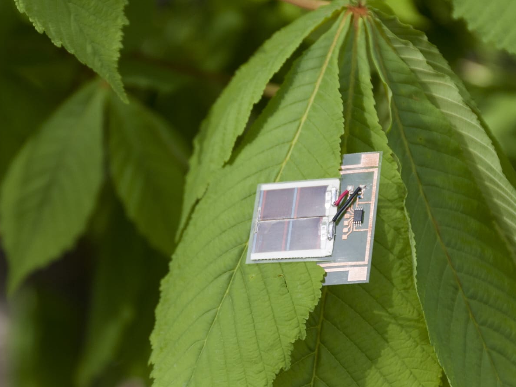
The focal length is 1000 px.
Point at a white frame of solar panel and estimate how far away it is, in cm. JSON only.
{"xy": [324, 222], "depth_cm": 37.1}
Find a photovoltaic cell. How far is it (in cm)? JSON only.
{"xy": [292, 219], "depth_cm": 37.5}
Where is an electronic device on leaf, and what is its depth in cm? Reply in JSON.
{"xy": [321, 220], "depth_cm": 37.1}
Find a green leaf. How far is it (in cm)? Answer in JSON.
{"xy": [216, 277], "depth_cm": 37.0}
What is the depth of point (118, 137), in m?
0.550
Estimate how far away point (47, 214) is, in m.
0.551
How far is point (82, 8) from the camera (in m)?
0.373
